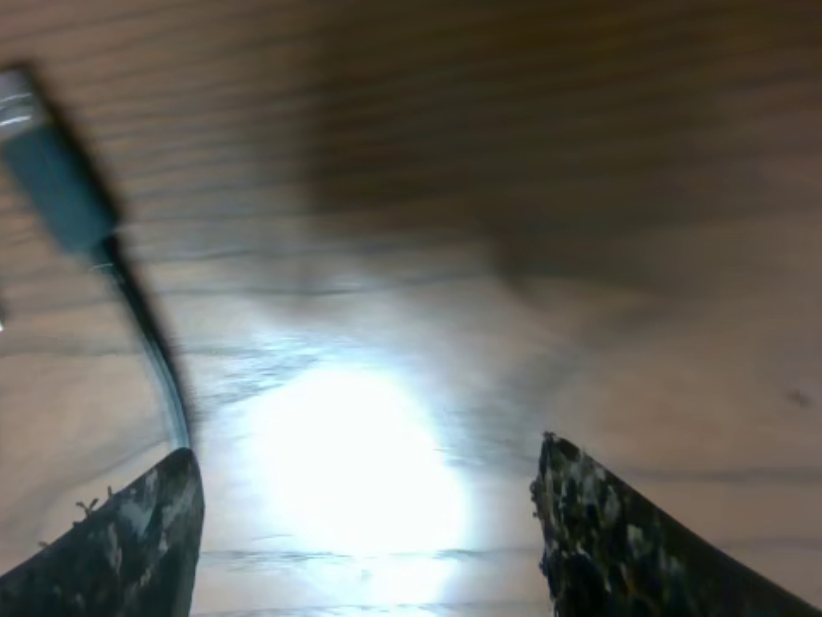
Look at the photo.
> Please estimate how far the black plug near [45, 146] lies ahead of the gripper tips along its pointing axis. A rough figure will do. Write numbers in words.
Fifty-four millimetres
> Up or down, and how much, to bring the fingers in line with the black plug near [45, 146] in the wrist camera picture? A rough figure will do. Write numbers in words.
Up by fifty-two millimetres
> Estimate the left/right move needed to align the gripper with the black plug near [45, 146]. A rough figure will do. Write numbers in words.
Left by sixty-nine millimetres
